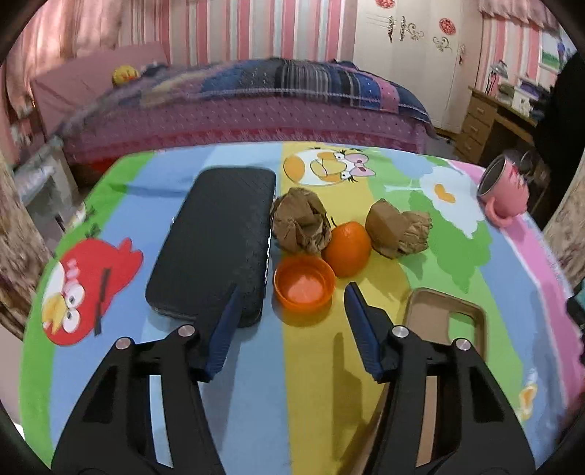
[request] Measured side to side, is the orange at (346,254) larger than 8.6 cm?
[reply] no
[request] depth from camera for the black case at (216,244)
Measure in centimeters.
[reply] 15.3
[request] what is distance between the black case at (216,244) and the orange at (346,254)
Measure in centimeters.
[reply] 9.1
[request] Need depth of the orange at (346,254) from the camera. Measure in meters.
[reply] 0.150
